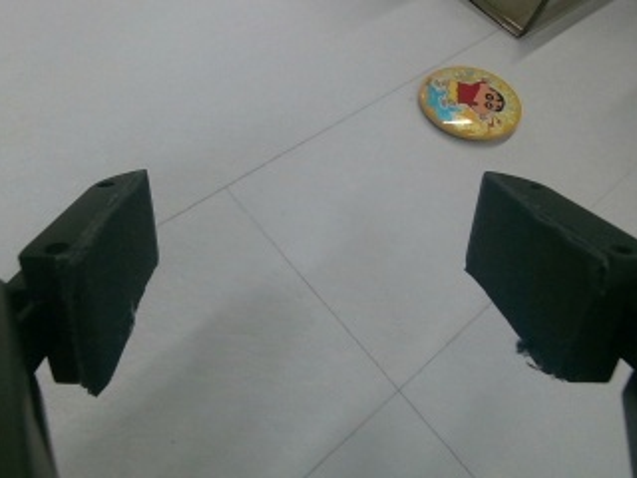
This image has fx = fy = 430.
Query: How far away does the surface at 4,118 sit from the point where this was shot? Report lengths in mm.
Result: Roughly 162 millimeters.
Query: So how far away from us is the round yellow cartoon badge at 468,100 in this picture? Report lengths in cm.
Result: The round yellow cartoon badge at 468,100 sits about 19.1 centimeters away.
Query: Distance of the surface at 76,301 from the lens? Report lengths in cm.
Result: 6.8 centimeters.
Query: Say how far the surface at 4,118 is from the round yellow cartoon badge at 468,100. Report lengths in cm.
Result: approx 19.2 centimeters
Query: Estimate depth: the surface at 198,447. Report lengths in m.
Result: 0.118 meters or so.
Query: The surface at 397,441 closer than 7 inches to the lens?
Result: yep
